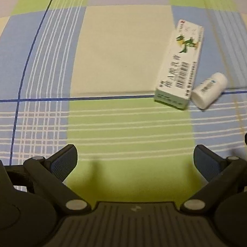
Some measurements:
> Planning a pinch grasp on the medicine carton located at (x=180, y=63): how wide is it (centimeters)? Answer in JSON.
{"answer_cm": 4.3}
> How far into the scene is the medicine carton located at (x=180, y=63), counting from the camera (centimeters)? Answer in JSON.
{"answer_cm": 23.8}
